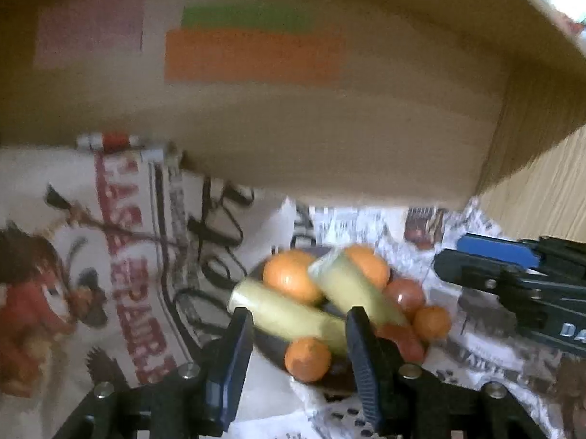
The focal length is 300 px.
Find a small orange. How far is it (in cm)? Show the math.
Pixel: (373, 267)
Endpoints: (352, 245), (388, 282)
Size in the image = sqrt((388 - 352)**2 + (282 - 245)**2) = 52 px
Actual size ~ 5.2 cm
Distance from the camera = focal length * actual size / size in the image = 300 * 5.2 / 52 = 30.0 cm
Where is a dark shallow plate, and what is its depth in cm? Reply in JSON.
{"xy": [339, 382], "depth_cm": 21.1}
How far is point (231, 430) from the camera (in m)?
0.18
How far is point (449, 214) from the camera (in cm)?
49.6
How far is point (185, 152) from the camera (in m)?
0.32
